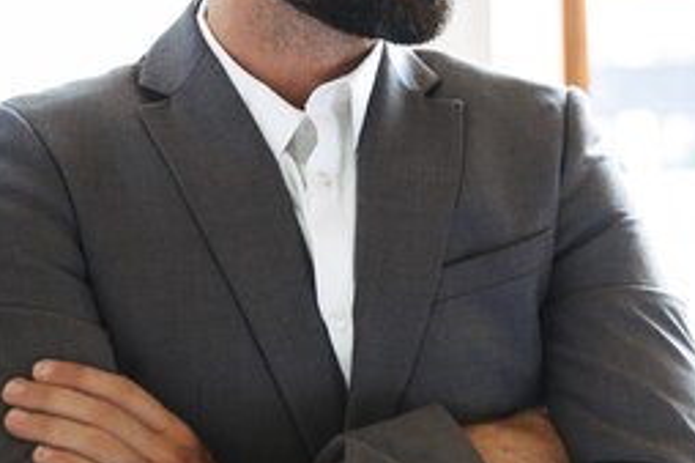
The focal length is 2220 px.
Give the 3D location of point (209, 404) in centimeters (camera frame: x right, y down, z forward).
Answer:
(-11, 14, 182)

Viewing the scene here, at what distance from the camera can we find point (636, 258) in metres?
1.92

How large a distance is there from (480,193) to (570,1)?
62.2 inches

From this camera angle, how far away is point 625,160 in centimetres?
341

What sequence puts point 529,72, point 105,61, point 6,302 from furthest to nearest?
point 529,72 > point 105,61 > point 6,302

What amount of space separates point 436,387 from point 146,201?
0.93 feet

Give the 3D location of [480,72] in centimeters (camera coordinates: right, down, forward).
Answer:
(12, -15, 204)

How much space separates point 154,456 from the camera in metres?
1.73

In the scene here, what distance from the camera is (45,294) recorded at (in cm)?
176

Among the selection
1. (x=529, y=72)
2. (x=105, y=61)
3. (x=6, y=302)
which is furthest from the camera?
(x=529, y=72)

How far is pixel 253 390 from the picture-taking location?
182 cm

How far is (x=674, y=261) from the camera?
343 cm

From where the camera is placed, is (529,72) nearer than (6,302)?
No

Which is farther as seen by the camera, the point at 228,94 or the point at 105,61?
the point at 105,61

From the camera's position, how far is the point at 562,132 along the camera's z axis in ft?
6.52

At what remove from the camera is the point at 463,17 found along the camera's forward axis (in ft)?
9.98

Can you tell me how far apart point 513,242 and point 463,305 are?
0.08 meters

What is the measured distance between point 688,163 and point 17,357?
6.17 ft

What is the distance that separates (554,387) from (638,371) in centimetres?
8

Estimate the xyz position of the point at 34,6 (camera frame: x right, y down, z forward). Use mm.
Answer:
(-283, -203, 2005)

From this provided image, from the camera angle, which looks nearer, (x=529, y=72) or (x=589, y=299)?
(x=589, y=299)

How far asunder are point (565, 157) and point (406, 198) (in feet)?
0.57

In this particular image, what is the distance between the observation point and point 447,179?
1.90 metres
